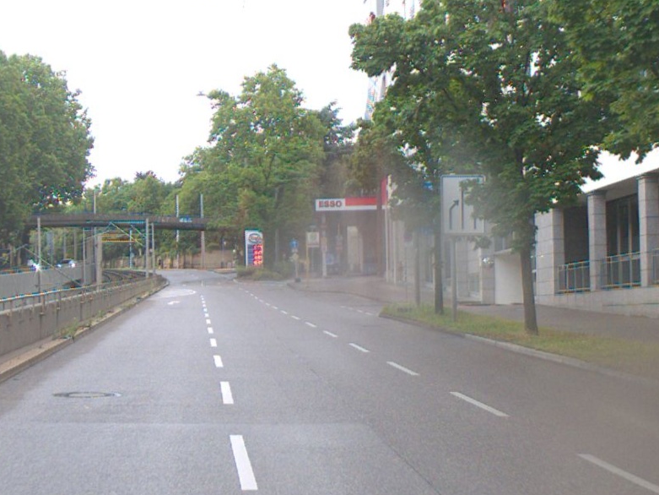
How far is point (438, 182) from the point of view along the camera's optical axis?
41967 millimetres

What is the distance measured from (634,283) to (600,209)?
3.88 m

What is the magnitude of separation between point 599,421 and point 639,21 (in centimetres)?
612

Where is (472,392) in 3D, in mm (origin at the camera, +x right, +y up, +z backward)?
(1864, -1804, -17847)

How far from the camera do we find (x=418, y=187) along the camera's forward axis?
139ft

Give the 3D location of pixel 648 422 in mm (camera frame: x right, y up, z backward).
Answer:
(3338, -1749, -14421)

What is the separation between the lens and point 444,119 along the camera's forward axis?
33.5 meters

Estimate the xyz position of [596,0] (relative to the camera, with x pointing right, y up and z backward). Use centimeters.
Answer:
(374, 329, -1935)

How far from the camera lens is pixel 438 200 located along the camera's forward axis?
135ft

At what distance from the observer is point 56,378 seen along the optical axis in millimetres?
19223

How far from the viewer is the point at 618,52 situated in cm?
1905

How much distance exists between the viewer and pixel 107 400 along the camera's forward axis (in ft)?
52.7

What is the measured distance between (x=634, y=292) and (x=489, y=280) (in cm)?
2091

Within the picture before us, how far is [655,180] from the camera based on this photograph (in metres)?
38.9

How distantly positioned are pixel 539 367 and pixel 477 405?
23.7ft

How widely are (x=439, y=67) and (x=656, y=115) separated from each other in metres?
10.5

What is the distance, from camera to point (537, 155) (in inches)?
1196

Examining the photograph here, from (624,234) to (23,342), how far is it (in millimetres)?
31359
